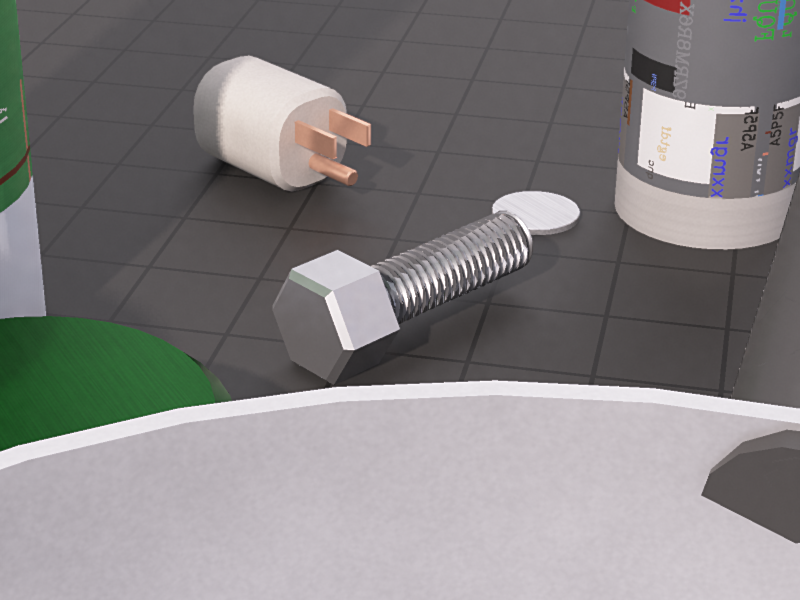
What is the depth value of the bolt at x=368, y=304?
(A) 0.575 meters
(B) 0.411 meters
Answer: B
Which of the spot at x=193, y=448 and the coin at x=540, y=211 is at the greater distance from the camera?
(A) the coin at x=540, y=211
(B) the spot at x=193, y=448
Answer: A
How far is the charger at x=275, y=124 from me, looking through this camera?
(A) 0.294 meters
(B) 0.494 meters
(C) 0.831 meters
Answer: B
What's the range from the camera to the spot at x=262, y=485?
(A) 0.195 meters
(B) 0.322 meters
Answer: A
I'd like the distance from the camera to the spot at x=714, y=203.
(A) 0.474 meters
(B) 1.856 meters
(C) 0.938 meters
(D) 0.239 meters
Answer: A
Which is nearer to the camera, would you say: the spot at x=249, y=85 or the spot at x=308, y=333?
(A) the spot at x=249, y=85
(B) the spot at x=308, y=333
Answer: B
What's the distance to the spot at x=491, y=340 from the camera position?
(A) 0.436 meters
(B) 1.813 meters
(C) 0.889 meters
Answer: A
